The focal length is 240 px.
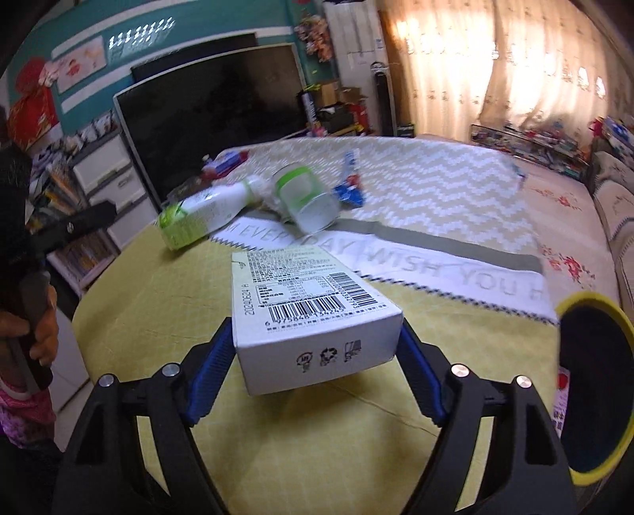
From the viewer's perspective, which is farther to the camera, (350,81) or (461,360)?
(350,81)

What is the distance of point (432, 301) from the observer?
6.62 inches

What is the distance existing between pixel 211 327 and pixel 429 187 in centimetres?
29.9

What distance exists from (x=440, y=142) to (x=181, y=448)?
452 millimetres

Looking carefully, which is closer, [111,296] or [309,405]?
[309,405]

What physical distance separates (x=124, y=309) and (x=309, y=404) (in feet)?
0.845

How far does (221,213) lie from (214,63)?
5.419 ft

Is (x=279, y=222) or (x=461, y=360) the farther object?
(x=279, y=222)

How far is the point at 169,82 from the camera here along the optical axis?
3.400ft

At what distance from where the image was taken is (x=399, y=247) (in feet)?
0.711

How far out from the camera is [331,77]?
203.9cm

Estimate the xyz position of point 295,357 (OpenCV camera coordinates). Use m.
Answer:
(-0.007, 0.038, 0.089)

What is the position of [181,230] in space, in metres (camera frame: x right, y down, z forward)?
(-0.166, -0.036, 0.271)

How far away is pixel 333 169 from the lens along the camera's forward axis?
0.373 m

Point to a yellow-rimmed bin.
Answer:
(594,384)

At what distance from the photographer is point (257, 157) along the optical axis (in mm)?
493

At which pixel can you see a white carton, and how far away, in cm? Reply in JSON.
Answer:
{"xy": [313, 317], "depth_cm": 9.7}

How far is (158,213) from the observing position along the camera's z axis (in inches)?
47.46

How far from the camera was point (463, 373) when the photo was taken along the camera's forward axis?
0.214ft
